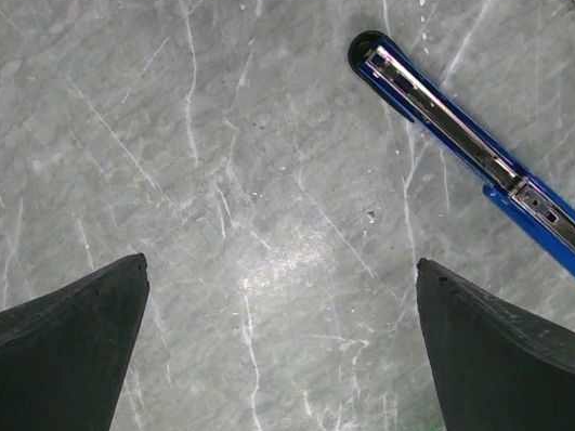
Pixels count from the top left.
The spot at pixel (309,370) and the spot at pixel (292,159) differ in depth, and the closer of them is the spot at pixel (292,159).
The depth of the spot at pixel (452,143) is two hundred ninety-four millimetres.
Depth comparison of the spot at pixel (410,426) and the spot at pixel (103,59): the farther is the spot at pixel (410,426).
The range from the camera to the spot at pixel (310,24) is two hundred ninety-one millimetres.
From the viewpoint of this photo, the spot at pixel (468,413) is one hundred four millimetres away.
